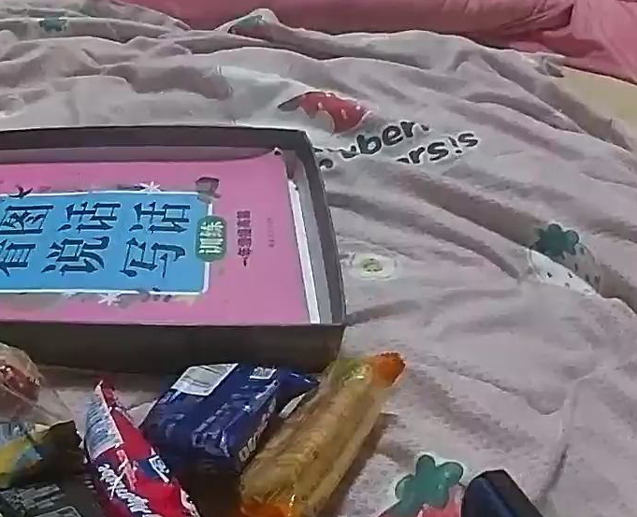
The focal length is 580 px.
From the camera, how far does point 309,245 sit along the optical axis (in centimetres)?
38.2

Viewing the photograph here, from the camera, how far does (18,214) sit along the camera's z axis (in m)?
0.368

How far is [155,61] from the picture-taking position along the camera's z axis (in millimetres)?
620

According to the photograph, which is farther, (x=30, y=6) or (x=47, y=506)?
(x=30, y=6)

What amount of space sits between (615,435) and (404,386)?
128 millimetres

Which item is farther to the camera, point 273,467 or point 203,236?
point 203,236

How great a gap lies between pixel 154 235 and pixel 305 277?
0.348 ft

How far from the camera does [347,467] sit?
22.5 cm

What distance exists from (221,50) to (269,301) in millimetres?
430

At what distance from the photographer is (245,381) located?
9.89 inches

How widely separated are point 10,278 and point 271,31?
19.26 inches

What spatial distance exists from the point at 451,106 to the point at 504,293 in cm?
30.4

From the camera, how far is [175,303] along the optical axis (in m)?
0.322

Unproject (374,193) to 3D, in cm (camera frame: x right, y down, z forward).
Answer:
(4.4, -5.0, 44.4)

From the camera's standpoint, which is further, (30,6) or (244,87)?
(30,6)

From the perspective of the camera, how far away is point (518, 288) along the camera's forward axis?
15.60 inches

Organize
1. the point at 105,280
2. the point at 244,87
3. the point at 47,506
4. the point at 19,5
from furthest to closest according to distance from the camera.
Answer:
the point at 19,5, the point at 244,87, the point at 105,280, the point at 47,506

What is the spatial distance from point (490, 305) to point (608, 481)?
0.140m

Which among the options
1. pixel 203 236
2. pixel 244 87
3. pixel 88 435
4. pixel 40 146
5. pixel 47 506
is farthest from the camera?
pixel 244 87

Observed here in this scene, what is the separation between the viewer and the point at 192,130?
44.8cm

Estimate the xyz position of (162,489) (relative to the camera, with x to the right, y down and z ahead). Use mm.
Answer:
(-57, 86, 196)

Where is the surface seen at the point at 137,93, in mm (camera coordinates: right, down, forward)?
(-180, -173, 552)

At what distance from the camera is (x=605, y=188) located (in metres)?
0.515
